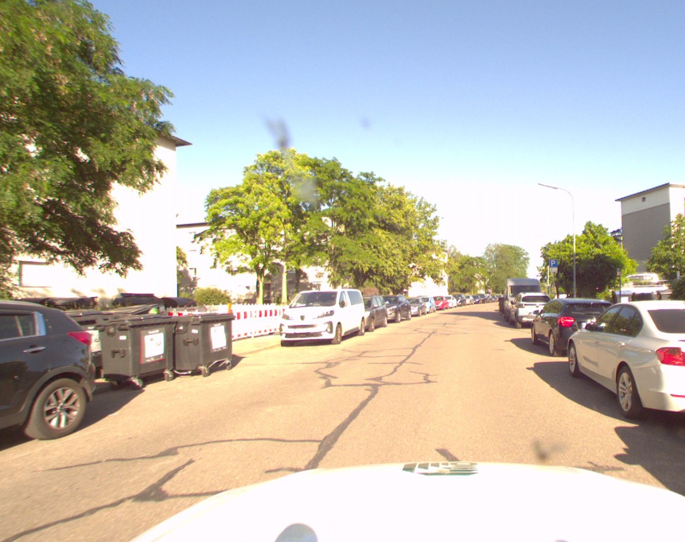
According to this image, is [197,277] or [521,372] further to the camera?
[197,277]

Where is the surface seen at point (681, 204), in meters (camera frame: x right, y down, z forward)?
(47.73, -9.39, 56.72)

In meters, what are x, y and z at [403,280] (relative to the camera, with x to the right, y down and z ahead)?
(8.15, 1.22, 59.05)

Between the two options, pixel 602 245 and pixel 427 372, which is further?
pixel 602 245

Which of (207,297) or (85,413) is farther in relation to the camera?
(207,297)

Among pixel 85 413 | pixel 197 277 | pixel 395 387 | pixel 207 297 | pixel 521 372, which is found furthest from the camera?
pixel 197 277

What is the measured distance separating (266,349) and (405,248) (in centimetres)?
4517

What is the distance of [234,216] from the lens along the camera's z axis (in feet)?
150

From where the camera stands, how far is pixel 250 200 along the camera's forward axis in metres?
41.9

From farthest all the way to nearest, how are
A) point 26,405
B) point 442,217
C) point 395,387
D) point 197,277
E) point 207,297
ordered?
1. point 197,277
2. point 442,217
3. point 207,297
4. point 395,387
5. point 26,405

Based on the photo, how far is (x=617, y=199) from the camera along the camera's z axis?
6743cm

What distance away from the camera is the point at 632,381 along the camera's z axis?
484 cm

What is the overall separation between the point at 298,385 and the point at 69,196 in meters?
5.79

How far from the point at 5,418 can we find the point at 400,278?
55.8 m

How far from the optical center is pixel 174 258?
37.0 meters

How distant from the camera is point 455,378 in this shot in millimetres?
7835

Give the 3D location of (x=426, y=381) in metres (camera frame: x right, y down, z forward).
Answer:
(1.46, 1.87, 7.62)

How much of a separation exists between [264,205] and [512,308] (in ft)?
99.0

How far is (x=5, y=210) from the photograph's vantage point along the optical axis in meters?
9.19

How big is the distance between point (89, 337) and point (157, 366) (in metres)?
3.00

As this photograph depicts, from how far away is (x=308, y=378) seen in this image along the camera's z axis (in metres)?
8.85

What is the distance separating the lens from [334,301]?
1596 cm

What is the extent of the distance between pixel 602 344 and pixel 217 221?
45761 millimetres
